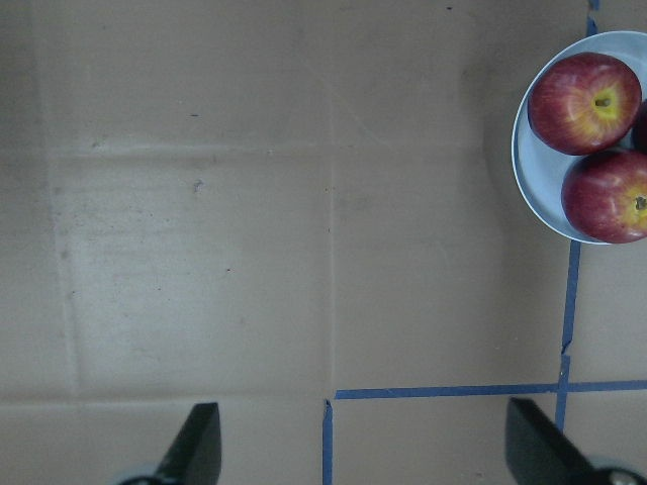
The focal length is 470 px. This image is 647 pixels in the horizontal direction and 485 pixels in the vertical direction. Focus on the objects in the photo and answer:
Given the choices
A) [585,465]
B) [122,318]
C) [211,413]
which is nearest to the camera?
[585,465]

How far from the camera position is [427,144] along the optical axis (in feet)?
1.391

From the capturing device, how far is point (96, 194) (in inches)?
16.56

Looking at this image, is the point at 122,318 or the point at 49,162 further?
the point at 122,318

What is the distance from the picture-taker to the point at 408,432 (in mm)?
474

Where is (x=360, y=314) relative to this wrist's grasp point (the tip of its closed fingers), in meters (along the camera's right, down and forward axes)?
(0.019, 0.013, 0.290)

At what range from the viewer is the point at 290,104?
1.355ft

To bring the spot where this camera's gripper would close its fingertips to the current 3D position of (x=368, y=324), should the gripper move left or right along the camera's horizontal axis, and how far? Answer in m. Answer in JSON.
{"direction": "right", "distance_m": 0.027}

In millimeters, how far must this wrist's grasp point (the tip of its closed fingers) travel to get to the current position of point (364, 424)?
337

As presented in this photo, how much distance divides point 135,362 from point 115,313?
0.169ft

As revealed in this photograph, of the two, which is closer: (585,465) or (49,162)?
(585,465)

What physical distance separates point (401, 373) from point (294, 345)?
110mm

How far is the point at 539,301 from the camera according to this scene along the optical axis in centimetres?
45.4

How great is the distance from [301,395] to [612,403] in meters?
0.319

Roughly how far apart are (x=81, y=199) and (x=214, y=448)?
354mm

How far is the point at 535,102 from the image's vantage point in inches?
14.99

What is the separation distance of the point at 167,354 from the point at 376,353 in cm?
20.2

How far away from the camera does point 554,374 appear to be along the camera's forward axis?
469 mm

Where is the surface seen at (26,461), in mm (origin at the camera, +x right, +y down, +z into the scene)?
(-305, 223, 466)

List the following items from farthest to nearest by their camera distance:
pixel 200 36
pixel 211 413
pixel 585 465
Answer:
pixel 200 36 → pixel 211 413 → pixel 585 465

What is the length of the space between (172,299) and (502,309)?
0.317 meters

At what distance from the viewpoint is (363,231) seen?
0.436 meters

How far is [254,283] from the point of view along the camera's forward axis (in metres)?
0.441

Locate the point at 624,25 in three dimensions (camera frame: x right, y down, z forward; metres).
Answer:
(0.261, -0.190, 0.411)

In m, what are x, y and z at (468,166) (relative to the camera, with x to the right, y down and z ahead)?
(0.127, -0.067, 0.429)

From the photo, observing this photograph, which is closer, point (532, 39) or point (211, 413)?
point (211, 413)

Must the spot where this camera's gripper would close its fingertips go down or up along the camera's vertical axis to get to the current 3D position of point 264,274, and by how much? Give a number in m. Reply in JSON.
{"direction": "up", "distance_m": 0.027}
